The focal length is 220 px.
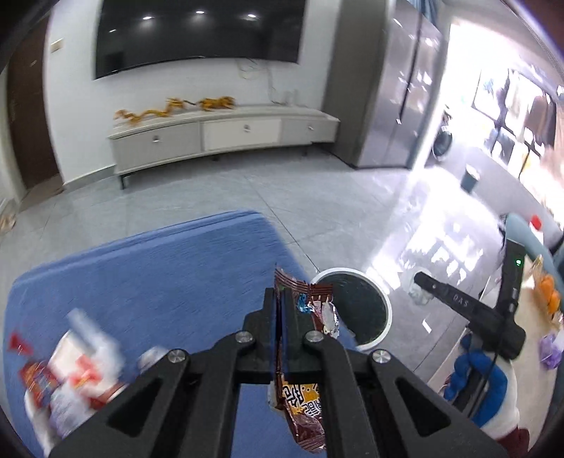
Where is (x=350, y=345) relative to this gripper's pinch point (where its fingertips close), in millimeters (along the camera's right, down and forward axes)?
(91, 104, 111)

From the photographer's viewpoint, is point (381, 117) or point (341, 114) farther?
point (341, 114)

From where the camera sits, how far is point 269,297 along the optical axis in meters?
0.105

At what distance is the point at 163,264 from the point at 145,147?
1.220 m

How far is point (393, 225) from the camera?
128.4 cm

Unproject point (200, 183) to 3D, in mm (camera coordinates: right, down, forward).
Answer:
(-521, -354, 1326)

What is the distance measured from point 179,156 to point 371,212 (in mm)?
1347

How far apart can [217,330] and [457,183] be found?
3.638 metres

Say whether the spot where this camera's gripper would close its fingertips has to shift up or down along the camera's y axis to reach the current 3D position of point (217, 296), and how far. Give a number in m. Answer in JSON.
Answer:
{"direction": "down", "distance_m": 0.045}

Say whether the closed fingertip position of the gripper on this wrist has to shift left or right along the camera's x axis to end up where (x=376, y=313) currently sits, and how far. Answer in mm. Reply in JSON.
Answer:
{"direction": "right", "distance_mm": 290}

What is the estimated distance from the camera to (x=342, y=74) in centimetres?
145.6

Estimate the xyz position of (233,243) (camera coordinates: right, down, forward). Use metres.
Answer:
(-0.074, 0.010, 0.345)

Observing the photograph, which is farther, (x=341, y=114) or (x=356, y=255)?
(x=341, y=114)

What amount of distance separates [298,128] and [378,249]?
1.146m

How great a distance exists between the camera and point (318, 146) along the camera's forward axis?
6.603 ft

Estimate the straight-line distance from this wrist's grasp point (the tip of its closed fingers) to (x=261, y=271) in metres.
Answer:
0.185

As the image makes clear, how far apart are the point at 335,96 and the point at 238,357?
2132mm

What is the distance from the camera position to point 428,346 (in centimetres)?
69.2

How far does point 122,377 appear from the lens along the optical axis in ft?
0.541

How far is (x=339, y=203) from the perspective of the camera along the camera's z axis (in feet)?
4.495

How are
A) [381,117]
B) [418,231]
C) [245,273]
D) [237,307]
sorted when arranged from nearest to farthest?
[237,307] < [245,273] < [418,231] < [381,117]

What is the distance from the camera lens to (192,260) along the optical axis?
308mm

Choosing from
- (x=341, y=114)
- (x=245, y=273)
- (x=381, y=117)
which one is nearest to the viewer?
(x=245, y=273)

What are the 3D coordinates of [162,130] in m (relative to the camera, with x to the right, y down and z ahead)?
(-0.735, -0.669, 1.096)

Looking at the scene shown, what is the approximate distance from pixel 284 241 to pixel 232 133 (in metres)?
0.896

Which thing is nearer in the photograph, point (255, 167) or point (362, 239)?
point (362, 239)

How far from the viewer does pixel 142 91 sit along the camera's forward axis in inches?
39.79
